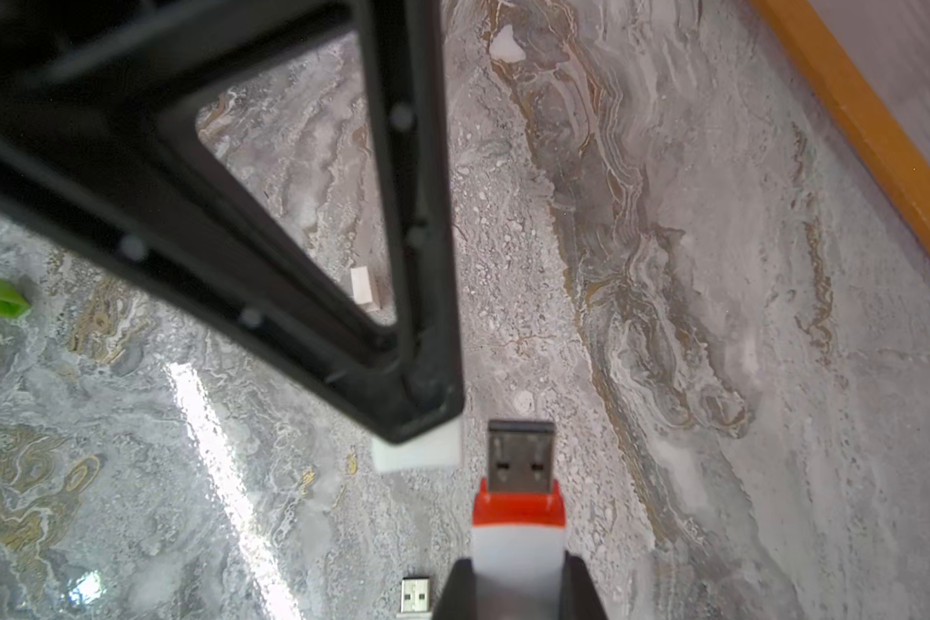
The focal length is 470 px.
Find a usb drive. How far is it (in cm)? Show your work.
Location: (519, 523)
Edge pixels: (471, 545), (564, 547)
Apparent size = sqrt((564 - 471)^2 + (547 - 545)^2) = 93 px
True size: about 1.7 cm
Distance from the camera = focal length * true size / apparent size = 470 * 1.7 / 93 = 8.6 cm
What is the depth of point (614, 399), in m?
0.224
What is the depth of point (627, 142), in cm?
24.6
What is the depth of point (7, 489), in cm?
19.9
